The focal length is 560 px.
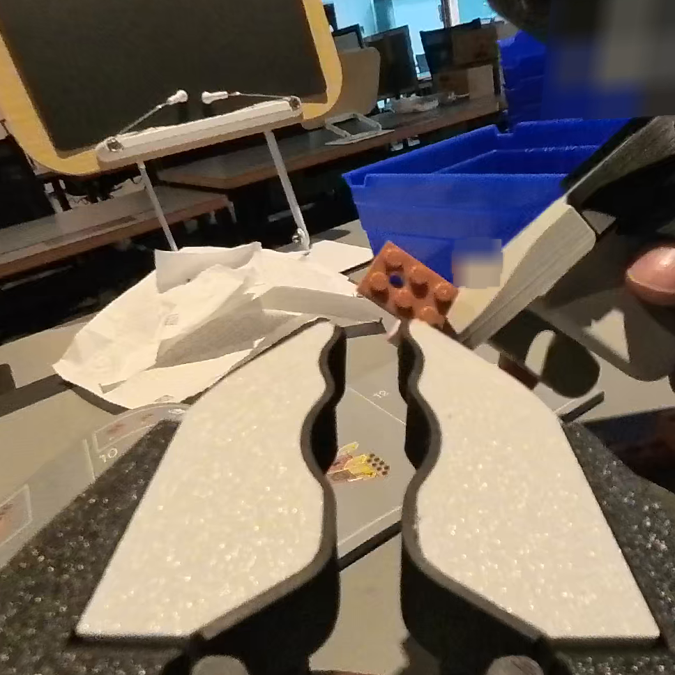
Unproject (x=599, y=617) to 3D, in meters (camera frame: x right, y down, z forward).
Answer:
(0.030, 0.032, 0.060)

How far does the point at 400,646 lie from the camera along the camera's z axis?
19.3 cm

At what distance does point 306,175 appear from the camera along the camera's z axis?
2007 millimetres

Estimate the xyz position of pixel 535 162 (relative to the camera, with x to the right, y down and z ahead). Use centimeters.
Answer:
(20.6, -17.7, 57.9)

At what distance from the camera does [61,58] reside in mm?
560

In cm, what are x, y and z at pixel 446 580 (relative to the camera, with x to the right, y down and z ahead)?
(1.3, 3.0, 6.6)

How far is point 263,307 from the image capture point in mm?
441

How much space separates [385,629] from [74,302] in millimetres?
1915

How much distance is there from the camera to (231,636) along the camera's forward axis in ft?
0.21

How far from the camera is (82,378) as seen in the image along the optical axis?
1.499ft

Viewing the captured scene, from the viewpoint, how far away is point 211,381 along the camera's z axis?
40.9 centimetres

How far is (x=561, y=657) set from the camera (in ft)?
0.19

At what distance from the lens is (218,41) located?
1.997ft
